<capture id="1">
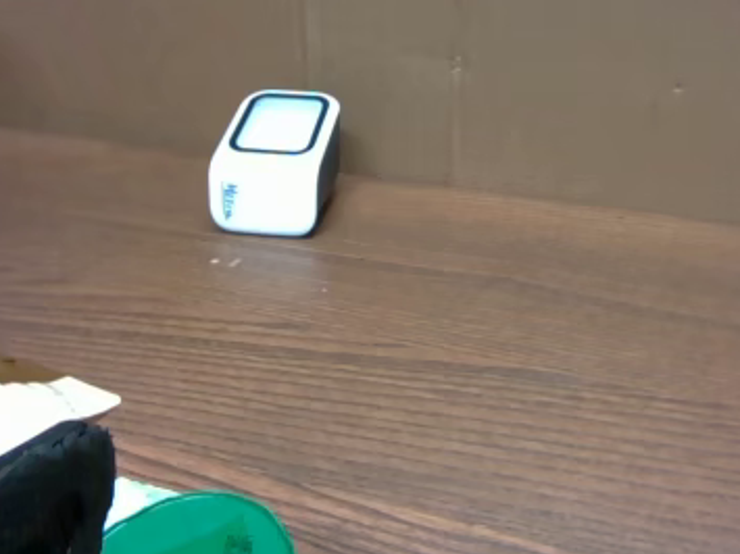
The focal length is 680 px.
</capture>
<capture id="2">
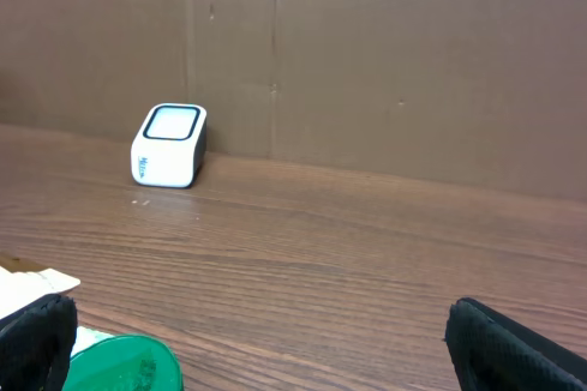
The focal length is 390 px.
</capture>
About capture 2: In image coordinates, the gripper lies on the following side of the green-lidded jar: right.
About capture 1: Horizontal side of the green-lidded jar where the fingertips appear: right
